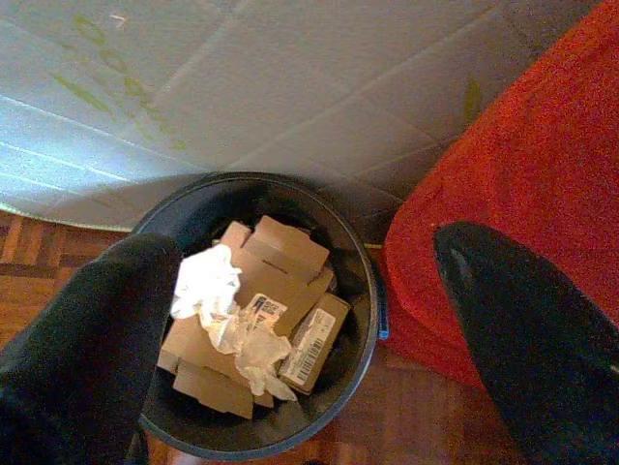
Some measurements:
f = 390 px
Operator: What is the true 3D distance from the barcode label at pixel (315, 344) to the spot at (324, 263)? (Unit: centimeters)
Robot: about 10.8 centimeters
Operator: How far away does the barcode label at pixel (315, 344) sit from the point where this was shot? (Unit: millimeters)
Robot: about 513 millimeters
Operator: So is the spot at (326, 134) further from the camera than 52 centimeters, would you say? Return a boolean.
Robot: false
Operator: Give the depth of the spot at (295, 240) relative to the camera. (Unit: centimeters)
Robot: about 52.0 centimeters
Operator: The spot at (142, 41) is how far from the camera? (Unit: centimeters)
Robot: about 22.6 centimeters
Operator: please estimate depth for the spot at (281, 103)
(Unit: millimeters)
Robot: about 286 millimeters
